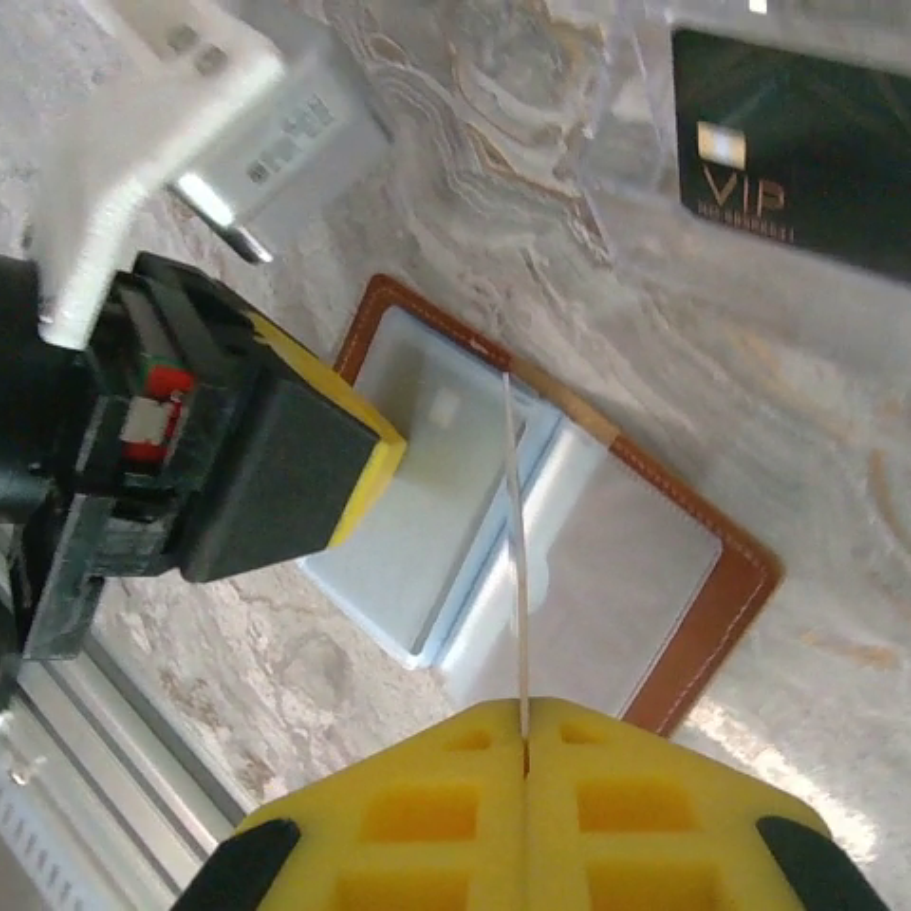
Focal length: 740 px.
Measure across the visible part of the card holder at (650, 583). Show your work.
Physical size ≈ 9.9 cm
Edges: (409, 663), (593, 408)
Apparent size = √((593 - 409)² + (663 - 408)²) = 314 px
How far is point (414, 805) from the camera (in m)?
0.072
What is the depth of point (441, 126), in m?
0.226
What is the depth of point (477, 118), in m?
0.220
